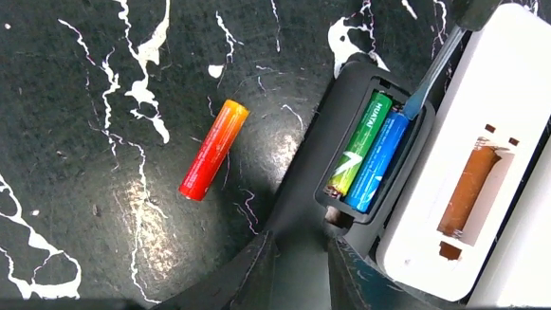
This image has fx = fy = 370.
**Which has less clearance from the photo's top edge, the blue battery at pixel <367, 181> or the red-orange battery at pixel <230, 119>?**
the red-orange battery

**If a pointer landed on the red-orange battery at pixel <230, 119> when it was meant for the green battery at pixel <377, 108>, which direction would correct it, left or right?**
right

**To shove the green battery at pixel <377, 108> toward the middle of the image, which side of it do you press on, right or left?**
right

**Starting at the red-orange battery at pixel <230, 119> in the picture, which direction, left or right, leads horizontally to the blue battery at pixel <367, 181>?**
right

